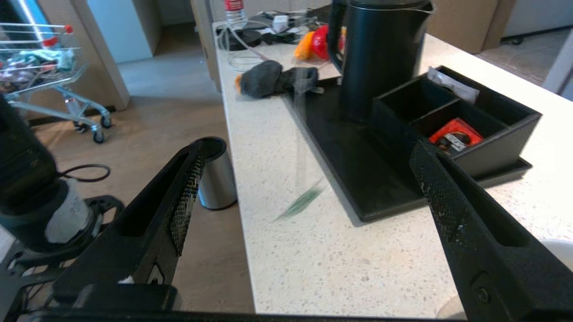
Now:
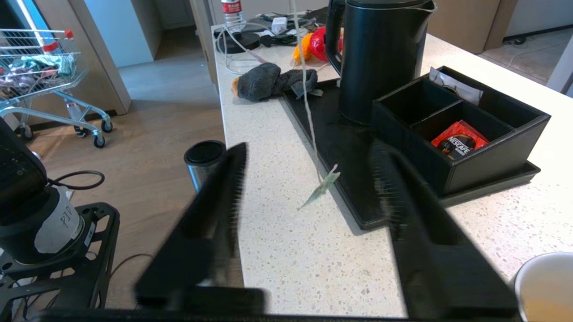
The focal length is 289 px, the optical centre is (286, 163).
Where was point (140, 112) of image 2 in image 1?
[139, 109]
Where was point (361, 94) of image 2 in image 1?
[362, 92]
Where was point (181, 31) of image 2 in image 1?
[180, 27]
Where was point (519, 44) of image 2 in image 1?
[516, 45]
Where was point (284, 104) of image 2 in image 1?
[286, 101]
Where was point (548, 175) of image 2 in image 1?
[540, 171]
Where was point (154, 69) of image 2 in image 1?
[152, 65]
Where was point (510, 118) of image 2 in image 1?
[504, 116]
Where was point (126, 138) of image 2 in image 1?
[125, 134]
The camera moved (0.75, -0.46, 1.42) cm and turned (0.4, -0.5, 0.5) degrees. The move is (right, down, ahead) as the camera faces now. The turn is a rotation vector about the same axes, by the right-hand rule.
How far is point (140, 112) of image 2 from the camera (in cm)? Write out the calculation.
Match in image 1: (139, 109)
Lens distortion: small
With the camera's turn undone = (139, 109) rotated by (-0.4, 0.5, -0.5) degrees = (142, 113)
Parallax in x = 142 - 140 = 2 px, too small to triangulate
Depth ≈ 247.4 cm
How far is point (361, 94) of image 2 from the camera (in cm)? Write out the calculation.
Match in image 1: (362, 92)
Lens distortion: small
With the camera's turn undone = (362, 92) rotated by (-0.4, 0.5, -0.5) degrees = (364, 93)
Parallax in x = 364 - 361 = 3 px, too small to triangulate
Depth ≈ 45.5 cm
